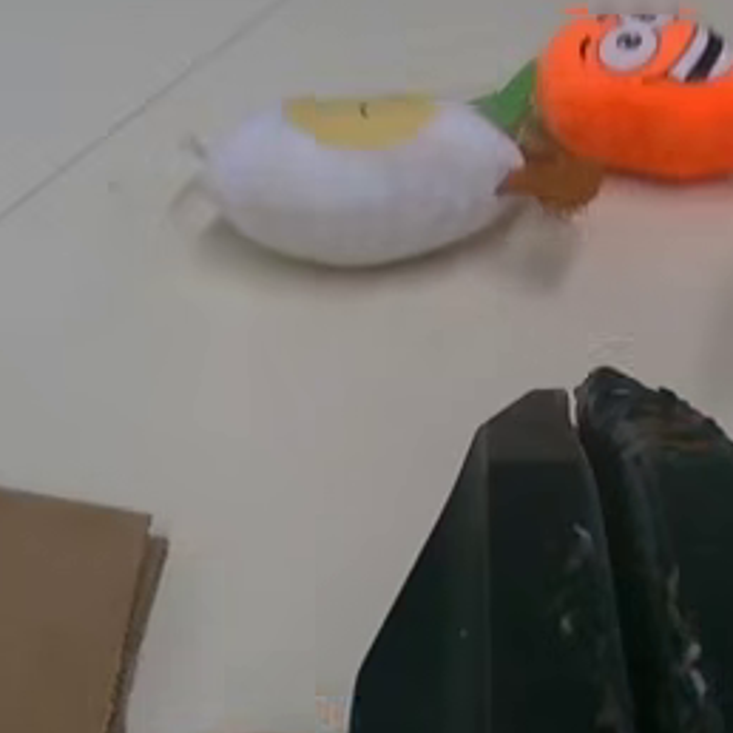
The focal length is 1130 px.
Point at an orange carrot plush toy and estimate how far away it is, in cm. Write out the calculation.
Position in the image: (640, 92)
Endpoints: (666, 177), (671, 15)
Apparent size = √((671 − 666)² + (177 − 15)²) = 162 px
Real size ≈ 5.5 cm
Depth = focal length × real size ÷ apparent size = 1130 × 5.5 ÷ 162 = 38.4 cm
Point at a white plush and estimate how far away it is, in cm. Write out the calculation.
Position in the image: (336, 205)
Endpoints: (205, 188), (501, 182)
Apparent size = √((501 − 205)² + (188 − 182)²) = 296 px
Real size ≈ 9.0 cm
Depth = focal length × real size ÷ apparent size = 1130 × 9.0 ÷ 296 = 34.4 cm
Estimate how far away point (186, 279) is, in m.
0.333
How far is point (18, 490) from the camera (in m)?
0.249
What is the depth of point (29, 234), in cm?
34.9
